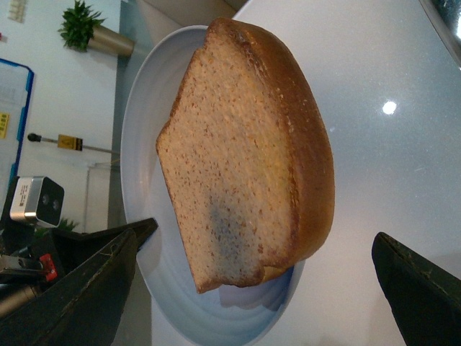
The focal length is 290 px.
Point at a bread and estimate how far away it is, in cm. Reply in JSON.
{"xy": [243, 149], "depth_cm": 10.6}
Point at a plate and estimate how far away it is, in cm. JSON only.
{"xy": [229, 315], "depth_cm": 17.8}
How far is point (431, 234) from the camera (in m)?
0.29
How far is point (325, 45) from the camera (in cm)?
42.7
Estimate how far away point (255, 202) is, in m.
0.10
